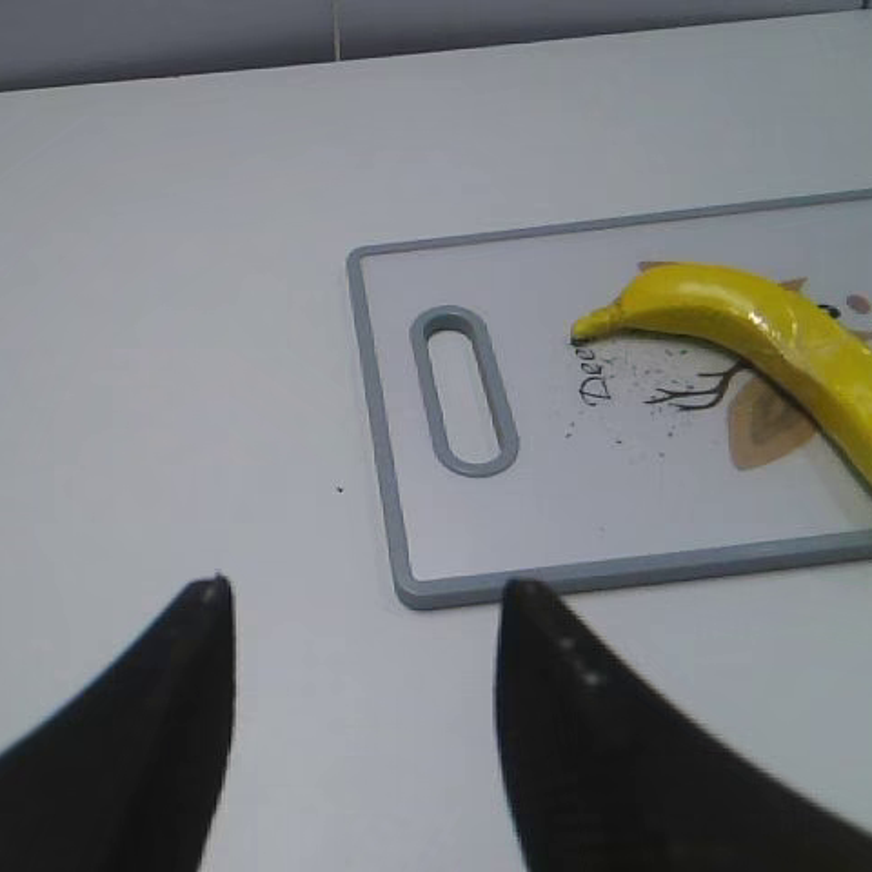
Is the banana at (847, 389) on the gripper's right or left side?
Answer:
right
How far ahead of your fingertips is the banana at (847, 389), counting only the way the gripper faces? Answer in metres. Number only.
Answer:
0.271
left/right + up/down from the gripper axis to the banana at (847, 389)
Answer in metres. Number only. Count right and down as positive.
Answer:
[0.214, 0.057]
